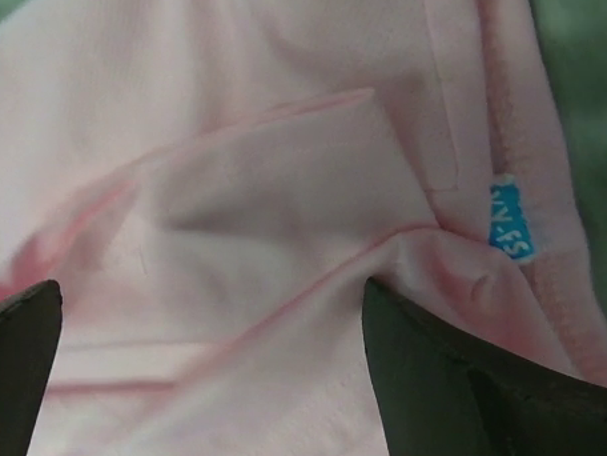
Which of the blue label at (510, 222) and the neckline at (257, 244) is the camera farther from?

Probably the neckline.

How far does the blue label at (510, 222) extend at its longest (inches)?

Roughly 0.8 inches at its longest.

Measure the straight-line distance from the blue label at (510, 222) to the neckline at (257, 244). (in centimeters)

About 6.5 centimeters, straight-line.

